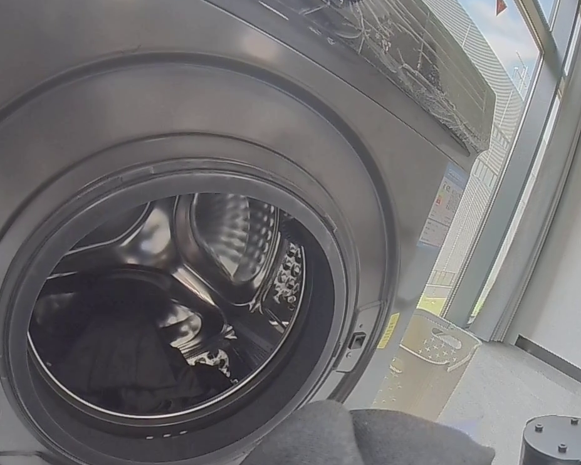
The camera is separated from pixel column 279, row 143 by 0.248 m.
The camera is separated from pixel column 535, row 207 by 1.743 m.
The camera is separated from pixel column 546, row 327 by 1.795 m.
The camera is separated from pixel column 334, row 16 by 0.217 m.
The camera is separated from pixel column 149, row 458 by 0.286 m.
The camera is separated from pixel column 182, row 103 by 0.203 m.
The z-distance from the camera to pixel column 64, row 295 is 0.446 m.
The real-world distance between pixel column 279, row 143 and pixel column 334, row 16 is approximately 0.104 m.
